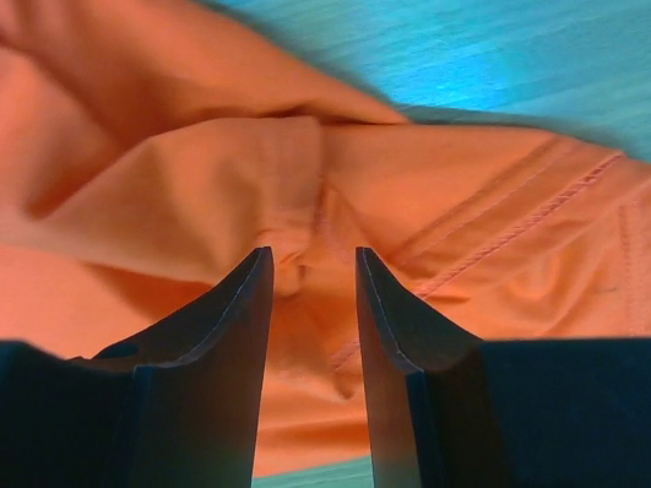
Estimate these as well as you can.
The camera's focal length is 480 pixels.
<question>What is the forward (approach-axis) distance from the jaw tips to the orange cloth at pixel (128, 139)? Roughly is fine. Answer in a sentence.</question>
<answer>Depth-wise, along the approach, the orange cloth at pixel (128, 139) lies in front of the fingers by 3 centimetres.</answer>
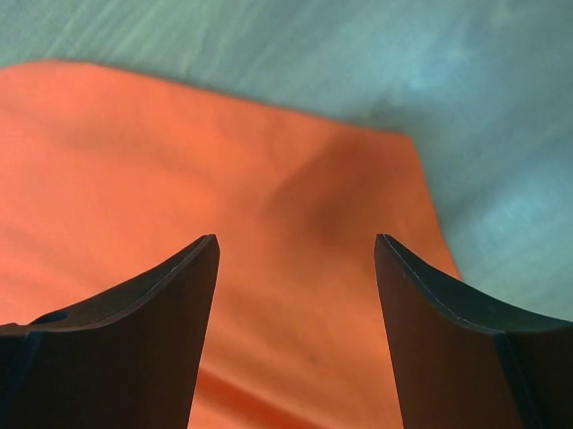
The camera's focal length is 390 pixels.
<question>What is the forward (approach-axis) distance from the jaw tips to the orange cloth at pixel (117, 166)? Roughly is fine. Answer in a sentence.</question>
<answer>Depth-wise, along the approach, the orange cloth at pixel (117, 166) lies in front of the fingers by 7 centimetres.</answer>
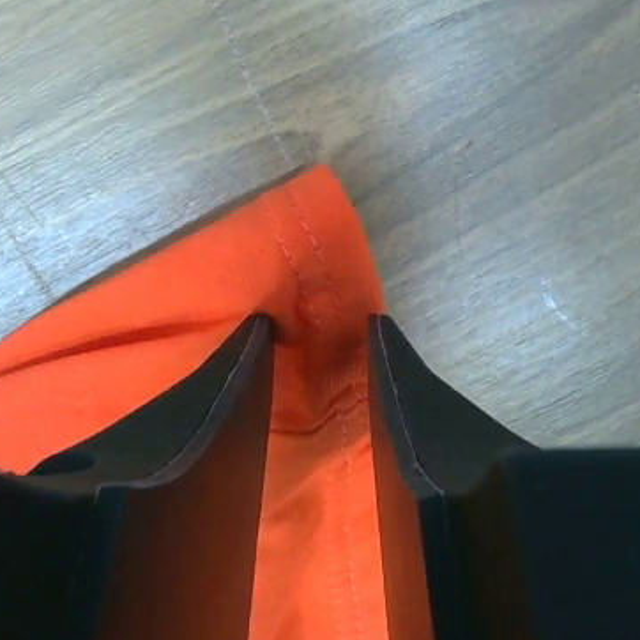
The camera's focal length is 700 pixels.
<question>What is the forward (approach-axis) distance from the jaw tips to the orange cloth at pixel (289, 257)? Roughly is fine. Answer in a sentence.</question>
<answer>Depth-wise, along the approach, the orange cloth at pixel (289, 257) lies in front of the fingers by 2 centimetres.</answer>
